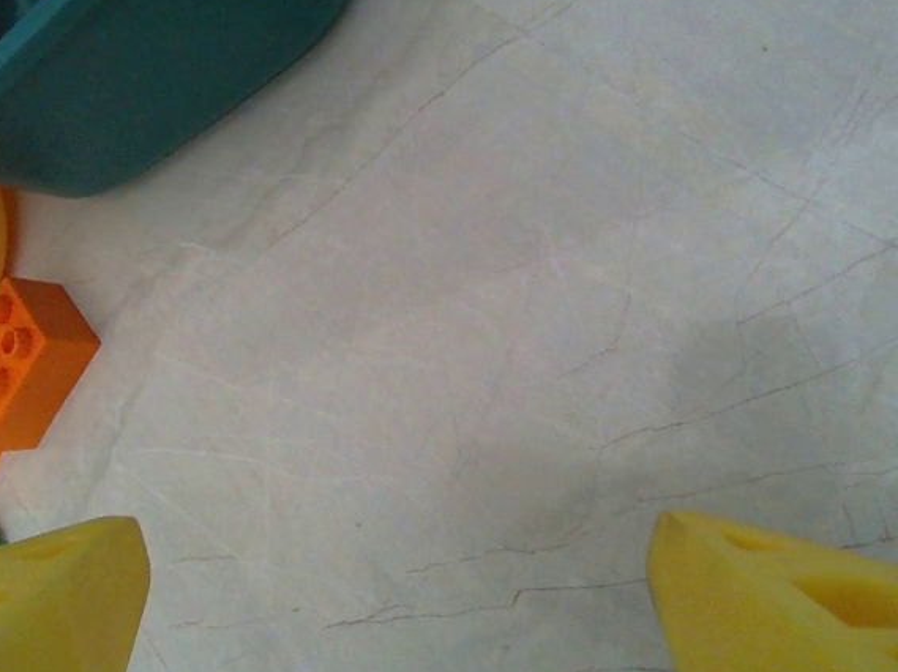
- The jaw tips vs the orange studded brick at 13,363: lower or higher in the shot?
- Lower.
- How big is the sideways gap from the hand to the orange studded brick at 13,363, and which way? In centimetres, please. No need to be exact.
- Left 11cm.
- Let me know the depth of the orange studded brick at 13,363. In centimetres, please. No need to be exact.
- 19cm.
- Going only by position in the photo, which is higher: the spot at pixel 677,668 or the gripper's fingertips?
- The gripper's fingertips.
